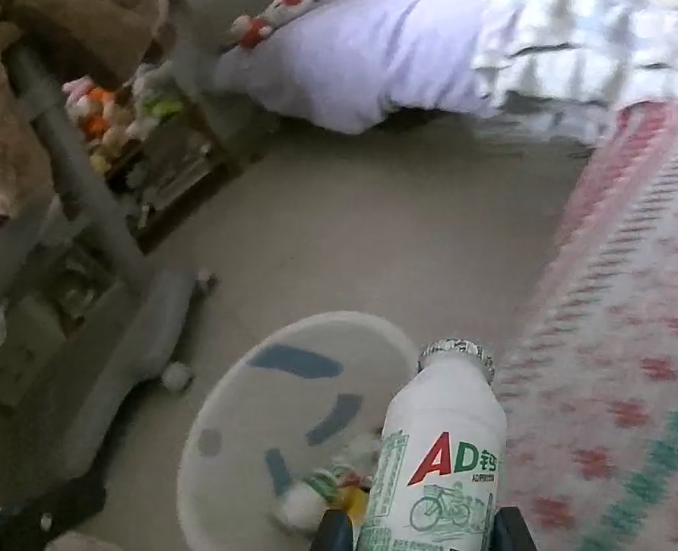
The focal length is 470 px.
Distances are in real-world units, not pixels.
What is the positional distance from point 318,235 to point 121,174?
3.100 feet

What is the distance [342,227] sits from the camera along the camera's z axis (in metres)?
1.000

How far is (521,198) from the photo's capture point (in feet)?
2.617

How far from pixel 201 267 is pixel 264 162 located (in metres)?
0.589

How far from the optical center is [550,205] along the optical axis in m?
0.752

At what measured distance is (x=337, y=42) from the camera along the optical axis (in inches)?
33.31

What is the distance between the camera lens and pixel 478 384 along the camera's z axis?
0.120m

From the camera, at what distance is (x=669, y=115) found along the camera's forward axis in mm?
285

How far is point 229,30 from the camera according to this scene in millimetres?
1207

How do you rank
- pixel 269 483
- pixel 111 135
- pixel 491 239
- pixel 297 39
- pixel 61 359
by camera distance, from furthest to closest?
pixel 111 135
pixel 61 359
pixel 297 39
pixel 491 239
pixel 269 483

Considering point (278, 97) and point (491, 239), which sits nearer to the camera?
point (491, 239)

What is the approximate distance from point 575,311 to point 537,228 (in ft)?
1.830

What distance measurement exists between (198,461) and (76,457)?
71.8 centimetres

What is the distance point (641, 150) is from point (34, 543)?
0.410 meters

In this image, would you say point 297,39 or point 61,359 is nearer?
point 297,39

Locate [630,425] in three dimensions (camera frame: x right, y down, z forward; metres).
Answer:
(0.121, 0.058, 0.161)

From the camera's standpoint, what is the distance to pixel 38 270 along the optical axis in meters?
0.807

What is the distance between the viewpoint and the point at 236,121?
1.629 m

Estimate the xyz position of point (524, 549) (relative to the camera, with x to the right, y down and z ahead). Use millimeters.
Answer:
(38, 55, 78)

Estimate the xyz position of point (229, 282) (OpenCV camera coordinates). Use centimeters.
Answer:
(-25.4, 0.8, 108.3)

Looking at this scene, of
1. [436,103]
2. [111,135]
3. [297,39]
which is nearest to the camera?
[436,103]

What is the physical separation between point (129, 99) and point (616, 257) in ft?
5.135

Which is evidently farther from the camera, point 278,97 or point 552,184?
point 278,97
